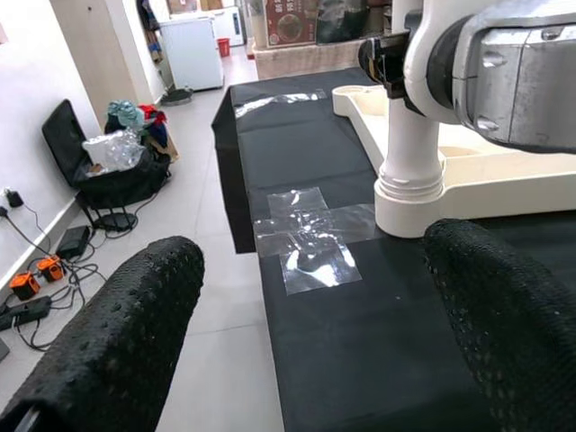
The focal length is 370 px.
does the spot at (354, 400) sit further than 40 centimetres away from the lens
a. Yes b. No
b.
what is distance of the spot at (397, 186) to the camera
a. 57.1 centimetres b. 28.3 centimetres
b.
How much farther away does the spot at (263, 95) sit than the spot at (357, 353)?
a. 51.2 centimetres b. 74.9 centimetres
a.
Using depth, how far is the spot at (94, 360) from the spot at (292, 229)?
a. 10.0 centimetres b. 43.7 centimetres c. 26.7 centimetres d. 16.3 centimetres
c.
